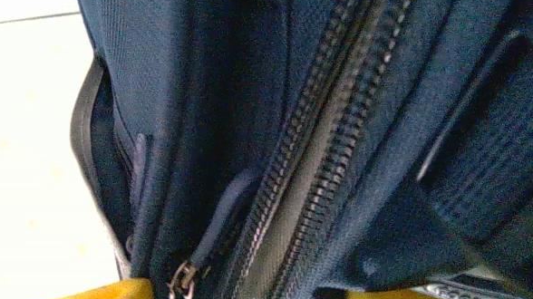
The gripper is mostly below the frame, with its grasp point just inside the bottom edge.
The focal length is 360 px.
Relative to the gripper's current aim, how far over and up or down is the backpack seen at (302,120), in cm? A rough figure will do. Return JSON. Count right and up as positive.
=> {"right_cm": 1, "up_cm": 5}
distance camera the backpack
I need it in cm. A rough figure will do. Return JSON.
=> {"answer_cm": 6}
